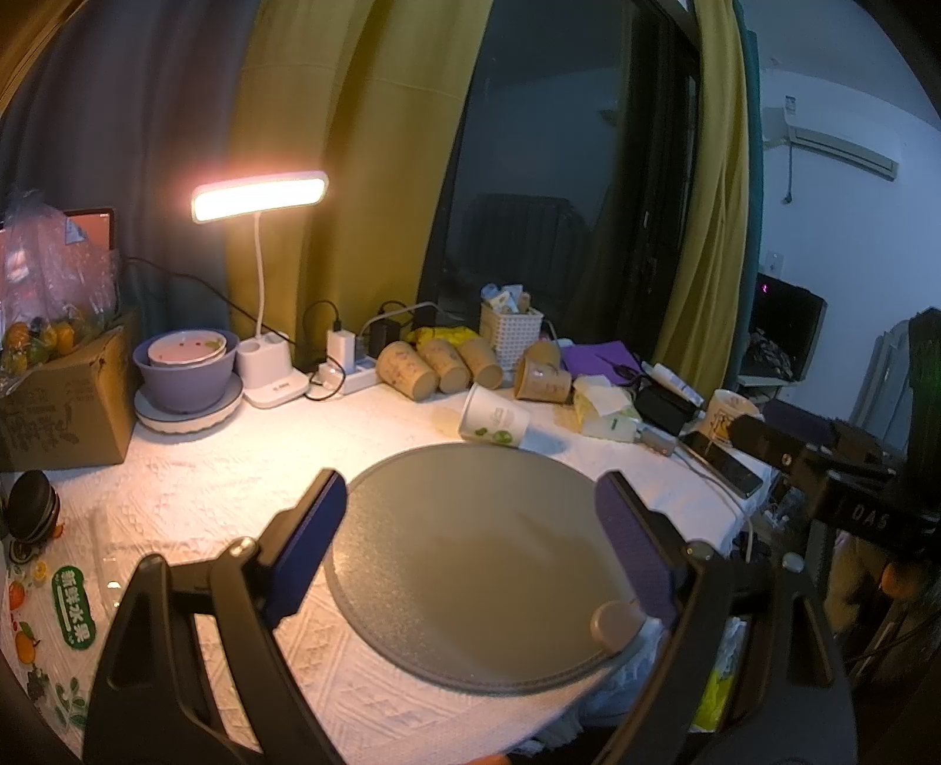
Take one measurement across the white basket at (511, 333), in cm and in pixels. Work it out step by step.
Physical span ≈ 11.4 cm
Edges: (506, 371), (512, 313)
Apparent span = √((512 − 506)² + (371 − 313)²) = 58 px
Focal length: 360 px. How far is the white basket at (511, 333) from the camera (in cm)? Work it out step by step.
Distance from the camera = focal length × physical span ÷ apparent span = 360 × 11.4 ÷ 58 = 70.8 cm
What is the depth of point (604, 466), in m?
0.455
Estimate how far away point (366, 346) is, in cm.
60.4
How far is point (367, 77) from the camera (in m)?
0.381
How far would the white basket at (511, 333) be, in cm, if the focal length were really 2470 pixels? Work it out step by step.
Distance from the camera = focal length × physical span ÷ apparent span = 2470 × 11.4 ÷ 58 = 485.5 cm
